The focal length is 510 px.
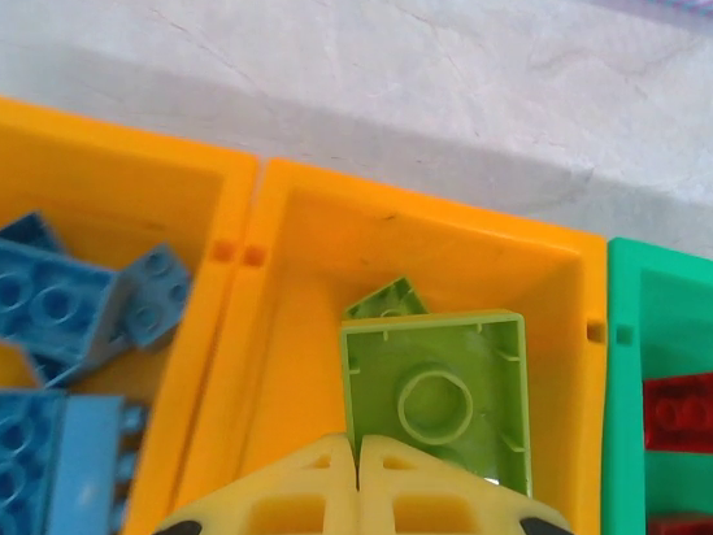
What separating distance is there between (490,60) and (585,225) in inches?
4.23

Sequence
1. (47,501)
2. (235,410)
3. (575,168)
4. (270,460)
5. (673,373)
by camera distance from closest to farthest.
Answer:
(235,410) → (47,501) → (270,460) → (673,373) → (575,168)

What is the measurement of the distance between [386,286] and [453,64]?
14.8 centimetres

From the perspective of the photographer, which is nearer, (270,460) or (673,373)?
(270,460)

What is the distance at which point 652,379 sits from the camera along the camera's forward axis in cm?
23.0

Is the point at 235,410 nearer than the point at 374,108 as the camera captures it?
Yes

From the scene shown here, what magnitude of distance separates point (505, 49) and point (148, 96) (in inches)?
7.77

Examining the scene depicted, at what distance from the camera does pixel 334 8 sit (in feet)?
0.930

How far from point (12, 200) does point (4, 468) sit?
0.323ft

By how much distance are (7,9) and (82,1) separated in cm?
3.5

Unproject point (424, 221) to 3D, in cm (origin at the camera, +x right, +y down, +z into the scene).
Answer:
(2.2, -1.5, 16.9)

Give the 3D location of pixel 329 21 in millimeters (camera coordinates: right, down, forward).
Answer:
(-15, -135, 280)

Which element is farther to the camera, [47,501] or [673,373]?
[673,373]

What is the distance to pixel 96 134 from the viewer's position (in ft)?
0.520

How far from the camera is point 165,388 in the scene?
0.139 m

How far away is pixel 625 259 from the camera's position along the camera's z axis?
0.567 ft

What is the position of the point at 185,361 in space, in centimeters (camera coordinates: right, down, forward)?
(-4.8, 2.6, 14.1)

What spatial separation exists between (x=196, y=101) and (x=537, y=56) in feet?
0.634

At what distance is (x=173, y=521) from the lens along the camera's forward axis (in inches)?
2.45

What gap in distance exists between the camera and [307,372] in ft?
0.719

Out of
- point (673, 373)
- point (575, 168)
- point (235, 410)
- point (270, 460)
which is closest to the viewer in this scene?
point (235, 410)

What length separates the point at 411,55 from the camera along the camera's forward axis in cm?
28.2

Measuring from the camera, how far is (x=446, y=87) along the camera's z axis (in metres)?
0.279
